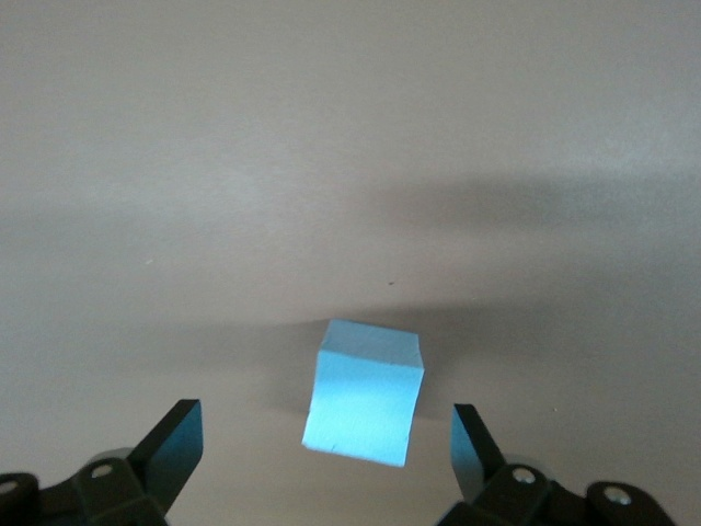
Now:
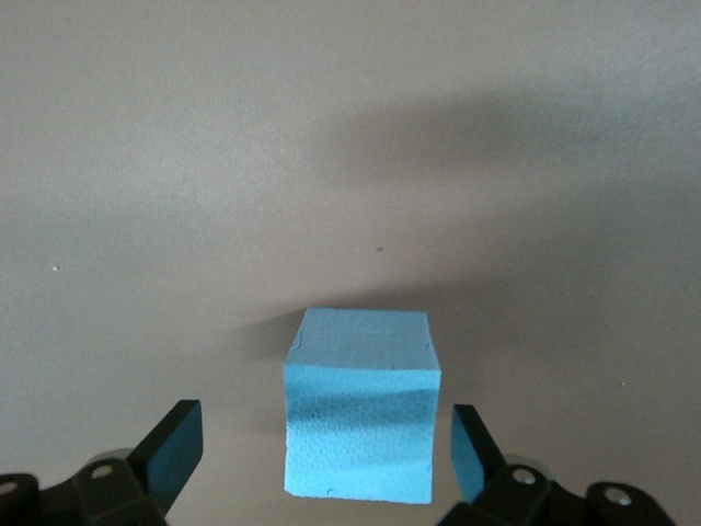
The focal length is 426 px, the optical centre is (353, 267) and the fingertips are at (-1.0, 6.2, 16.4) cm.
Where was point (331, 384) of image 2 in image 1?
[349, 367]
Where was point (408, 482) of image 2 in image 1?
[390, 446]
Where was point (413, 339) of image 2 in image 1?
[407, 348]
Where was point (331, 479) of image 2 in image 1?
[336, 438]
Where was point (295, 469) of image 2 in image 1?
[312, 428]
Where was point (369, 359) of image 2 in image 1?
[376, 356]
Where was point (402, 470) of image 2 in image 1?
[387, 437]
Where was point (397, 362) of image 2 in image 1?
[395, 360]
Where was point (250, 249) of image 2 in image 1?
[285, 271]
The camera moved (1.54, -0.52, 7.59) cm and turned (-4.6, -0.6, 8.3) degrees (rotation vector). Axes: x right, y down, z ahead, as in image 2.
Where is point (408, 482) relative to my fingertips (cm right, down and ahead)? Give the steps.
Same point in image 1: (390, 446)
Lens distortion: small
With the camera's turn undone = (390, 446) rotated by (4.6, 0.6, -8.3) degrees = (416, 400)
Shift in y = 400 − 482 = -82 px
Pixels from centre = 400 − 267 = 133 px
Depth = (focal length × move down − pixels from centre × move ahead) ÷ shift = (426 × (-0.52) − 133 × 7.59) ÷ (-82) = (-221.52 − 1009.47) ÷ (-82) = -1230.99 ÷ (-82) = 15.0 cm
Right of the camera = (x − centre x) × depth ÷ focal length = (408 − 353) × 15.0 ÷ 426 = 1.9 cm
Down from the camera = (y − centre y) × depth ÷ focal length = (482 − 267) × 15.0 ÷ 426 = 7.6 cm
Offset = (right, down, depth) − fingertips = (1.9, 7.6, 15.0) − (-1.0, 6.2, 16.4) = (2.9, 1.4, -1.4) cm
Between the fingers? maybe
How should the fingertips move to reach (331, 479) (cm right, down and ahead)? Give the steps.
Same point in image 1: (336, 438)
Lens distortion: small
With the camera's turn undone = (336, 438) rotated by (4.6, 0.6, -8.3) degrees = (363, 400)
Shift in y = 400 − 479 = -79 px
Pixels from centre = 400 − 267 = 133 px
Depth = (focal length × move down − pixels from centre × move ahead) ÷ shift = (426 × (-0.52) − 133 × 7.59) ÷ (-79) = (-221.52 − 1009.47) ÷ (-79) = -1230.99 ÷ (-79) = 15.6 cm
Right of the camera = (x − centre x) × depth ÷ focal length = (331 − 353) × 15.6 ÷ 426 = -0.8 cm
Down from the camera = (y − centre y) × depth ÷ focal length = (479 − 267) × 15.6 ÷ 426 = 7.8 cm
Offset = (right, down, depth) − fingertips = (-0.8, 7.8, 15.6) − (-1.0, 6.2, 16.4) = (0.2, 1.6, -0.8) cm
Between the fingers? maybe
